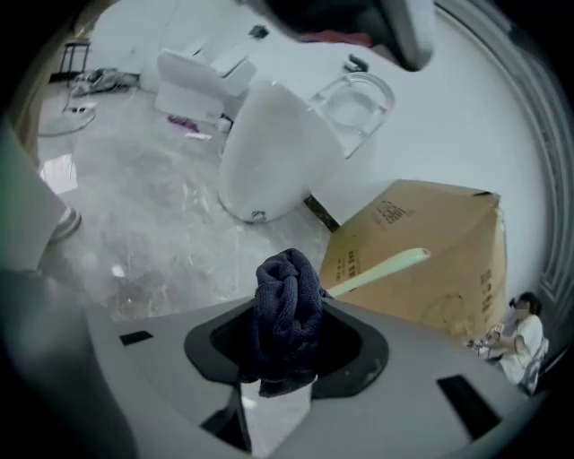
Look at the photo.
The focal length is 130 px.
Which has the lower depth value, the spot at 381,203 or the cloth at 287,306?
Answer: The cloth at 287,306 is nearer.
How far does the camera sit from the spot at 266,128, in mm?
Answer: Its depth is about 268 millimetres.
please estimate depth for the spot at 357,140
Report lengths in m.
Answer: It's 0.554 metres away.
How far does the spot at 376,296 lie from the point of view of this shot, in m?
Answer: About 0.284 metres.
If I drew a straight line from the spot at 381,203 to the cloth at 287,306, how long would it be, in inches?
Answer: Around 32.2 inches, point to point.
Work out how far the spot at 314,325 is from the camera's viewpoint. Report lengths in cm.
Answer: The depth is 7.8 centimetres.
